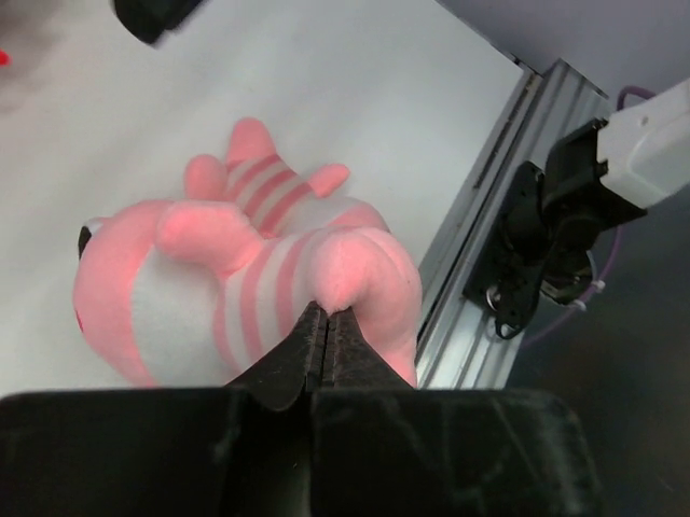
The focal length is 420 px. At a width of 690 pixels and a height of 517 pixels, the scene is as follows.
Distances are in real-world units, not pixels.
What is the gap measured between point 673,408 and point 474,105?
0.406 meters

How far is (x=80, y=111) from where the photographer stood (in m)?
0.360

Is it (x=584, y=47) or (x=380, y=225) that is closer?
(x=380, y=225)

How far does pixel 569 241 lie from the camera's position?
0.363 meters

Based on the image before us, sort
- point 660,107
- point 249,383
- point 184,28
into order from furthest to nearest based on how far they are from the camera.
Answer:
point 184,28, point 660,107, point 249,383

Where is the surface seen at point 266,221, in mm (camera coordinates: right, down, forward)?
(-61, -32, 316)

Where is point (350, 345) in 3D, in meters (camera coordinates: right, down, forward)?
(0.001, 0.019, 0.101)

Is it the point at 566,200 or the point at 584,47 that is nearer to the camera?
the point at 566,200

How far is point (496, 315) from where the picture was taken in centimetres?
41.9

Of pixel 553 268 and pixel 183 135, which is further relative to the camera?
pixel 553 268

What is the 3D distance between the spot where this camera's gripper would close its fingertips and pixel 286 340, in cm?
4.5

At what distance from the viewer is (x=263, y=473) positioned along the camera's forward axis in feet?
0.165

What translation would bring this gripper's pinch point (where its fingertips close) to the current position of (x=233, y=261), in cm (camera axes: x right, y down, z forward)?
(-4.0, -1.8, 2.0)

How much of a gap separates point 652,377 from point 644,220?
0.202 m

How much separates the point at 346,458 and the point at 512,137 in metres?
0.571

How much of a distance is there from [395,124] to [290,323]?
0.363 m

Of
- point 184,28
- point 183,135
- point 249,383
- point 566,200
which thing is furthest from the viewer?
point 184,28

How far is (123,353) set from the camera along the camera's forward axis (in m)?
0.186

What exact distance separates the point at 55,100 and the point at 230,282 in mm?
310

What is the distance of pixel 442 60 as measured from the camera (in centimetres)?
51.6

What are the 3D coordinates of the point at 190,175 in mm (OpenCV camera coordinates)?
(-113, -64, 300)

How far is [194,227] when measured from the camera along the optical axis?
0.519 feet

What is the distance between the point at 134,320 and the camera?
0.583ft

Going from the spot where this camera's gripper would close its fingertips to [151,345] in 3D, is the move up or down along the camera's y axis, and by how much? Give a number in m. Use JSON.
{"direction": "down", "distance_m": 0.019}

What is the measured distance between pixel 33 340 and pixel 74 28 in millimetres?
284

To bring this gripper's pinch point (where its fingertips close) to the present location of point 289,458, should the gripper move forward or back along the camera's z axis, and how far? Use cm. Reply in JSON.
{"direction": "back", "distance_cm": 9.5}

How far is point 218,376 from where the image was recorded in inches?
7.35
